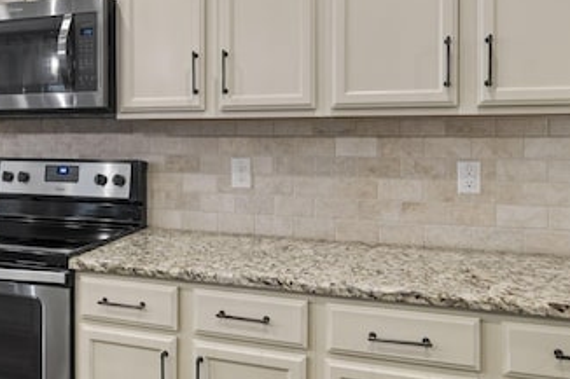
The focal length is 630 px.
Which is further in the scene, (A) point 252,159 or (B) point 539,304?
(A) point 252,159

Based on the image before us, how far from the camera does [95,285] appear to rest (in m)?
2.06

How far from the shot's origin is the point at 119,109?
240 centimetres

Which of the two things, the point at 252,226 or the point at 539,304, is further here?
the point at 252,226

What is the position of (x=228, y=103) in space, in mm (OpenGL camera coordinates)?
(-211, 315, -2291)

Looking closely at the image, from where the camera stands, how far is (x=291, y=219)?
2.59 meters

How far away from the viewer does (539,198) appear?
7.83 ft

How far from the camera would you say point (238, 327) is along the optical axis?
197 cm

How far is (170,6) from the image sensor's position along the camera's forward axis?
230 cm

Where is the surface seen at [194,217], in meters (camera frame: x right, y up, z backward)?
(-0.39, -0.12, -2.68)

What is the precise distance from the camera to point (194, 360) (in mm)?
2016

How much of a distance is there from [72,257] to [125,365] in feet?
1.30

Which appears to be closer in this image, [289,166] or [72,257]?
[72,257]

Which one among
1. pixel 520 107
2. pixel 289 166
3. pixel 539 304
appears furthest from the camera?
pixel 289 166

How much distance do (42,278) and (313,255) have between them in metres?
0.94

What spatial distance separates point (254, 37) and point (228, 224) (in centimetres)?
81

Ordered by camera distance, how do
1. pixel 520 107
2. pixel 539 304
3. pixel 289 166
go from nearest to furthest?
pixel 539 304 < pixel 520 107 < pixel 289 166

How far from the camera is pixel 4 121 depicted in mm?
2866

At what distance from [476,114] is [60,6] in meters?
1.57

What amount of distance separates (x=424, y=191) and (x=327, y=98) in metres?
0.54

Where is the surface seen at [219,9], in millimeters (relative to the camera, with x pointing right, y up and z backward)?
(-241, 663, -2265)

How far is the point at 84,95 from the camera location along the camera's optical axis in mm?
2333

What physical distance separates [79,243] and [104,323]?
0.37 metres
